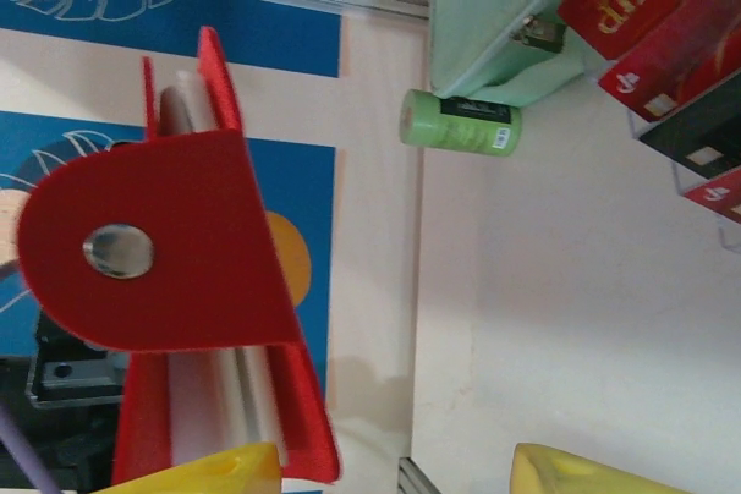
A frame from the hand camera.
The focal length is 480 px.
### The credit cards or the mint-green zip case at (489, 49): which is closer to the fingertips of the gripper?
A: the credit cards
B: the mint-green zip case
A

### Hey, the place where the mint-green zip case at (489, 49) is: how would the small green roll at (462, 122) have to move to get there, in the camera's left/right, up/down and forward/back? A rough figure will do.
right 2 mm, then up 11 mm, then back 110 mm

